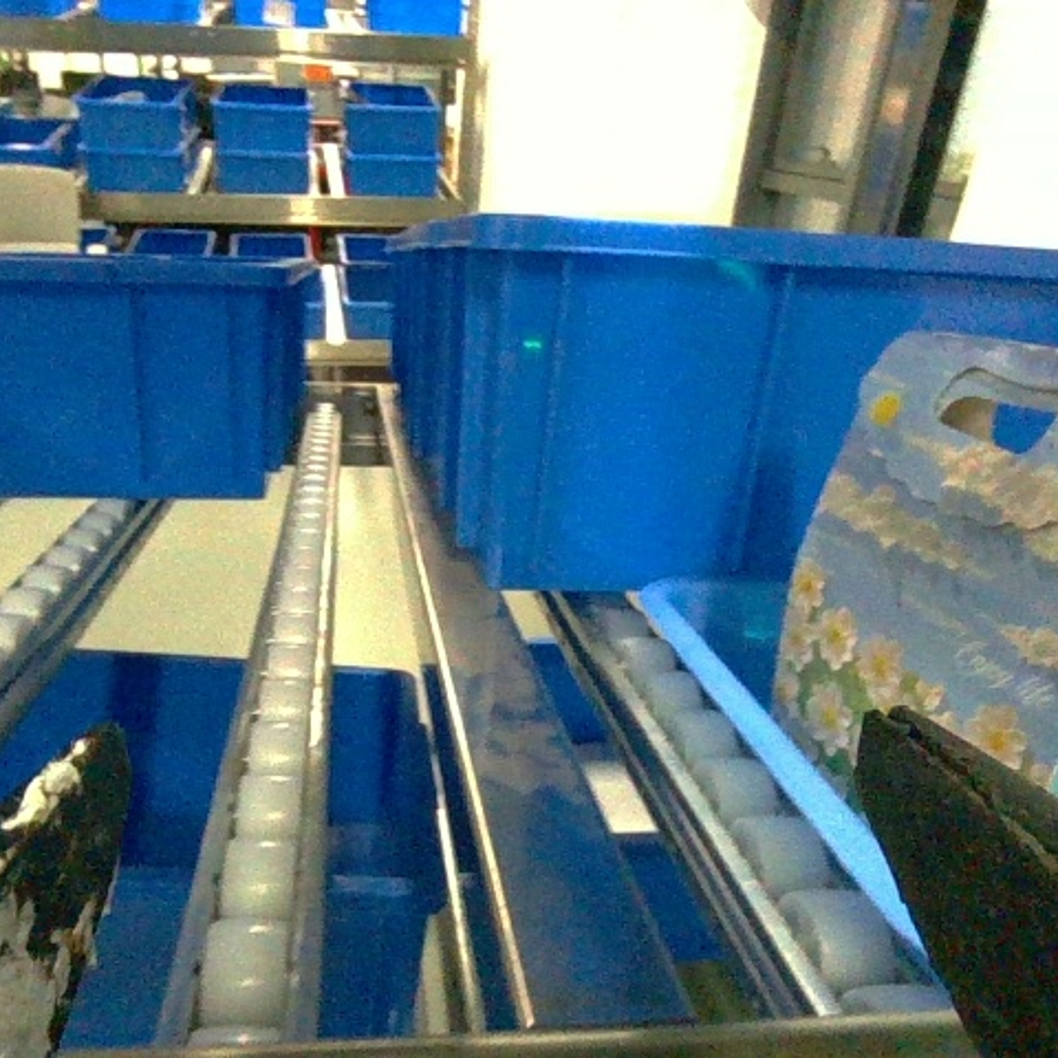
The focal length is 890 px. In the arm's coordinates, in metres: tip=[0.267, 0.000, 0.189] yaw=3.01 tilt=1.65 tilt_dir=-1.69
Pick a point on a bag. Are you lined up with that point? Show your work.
Bag: at (966, 598)
Where the gripper would land if it went straight down: below the image
Error right in the image ≈ 0.159 m
Error up in the image ≈ 0.153 m
Image right, in the arm's axes = (cos(yaw), sin(yaw)) = (cos(3.01), sin(3.01)) = (-0.991, 0.131)
Image up, in the arm's axes = (-sin(yaw), cos(yaw)) = (-0.131, -0.991)
Move = error right × image right + error up × image up = 0.159 × (-0.991, 0.131) + 0.153 × (-0.131, -0.991) = (-0.178, -0.131) m
Target = tip + move = (0.267, 0.000) + (-0.178, -0.131) = (0.089, -0.131) m
Distance to move = √((-0.178)² + (-0.131)²) = 0.221 m
Lined up (within 0.02 m)? 0.221 ≥ 0.02, so no
